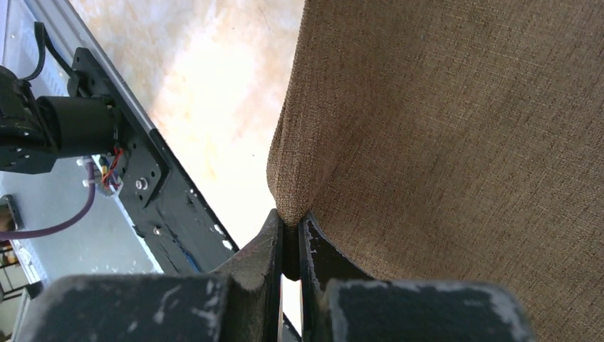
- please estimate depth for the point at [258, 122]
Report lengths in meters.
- The point at [258, 122] sits about 0.242 m away.
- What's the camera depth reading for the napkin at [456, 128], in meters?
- I'd estimate 0.158 m.
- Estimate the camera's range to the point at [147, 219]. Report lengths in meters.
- 0.346 m.
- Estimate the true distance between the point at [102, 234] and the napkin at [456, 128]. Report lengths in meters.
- I get 0.455 m.
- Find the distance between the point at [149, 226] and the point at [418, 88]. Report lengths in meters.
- approx 0.313 m
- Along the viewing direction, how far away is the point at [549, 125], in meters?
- The point at [549, 125] sits about 0.137 m away.
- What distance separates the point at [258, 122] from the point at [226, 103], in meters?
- Straight line: 0.038 m.
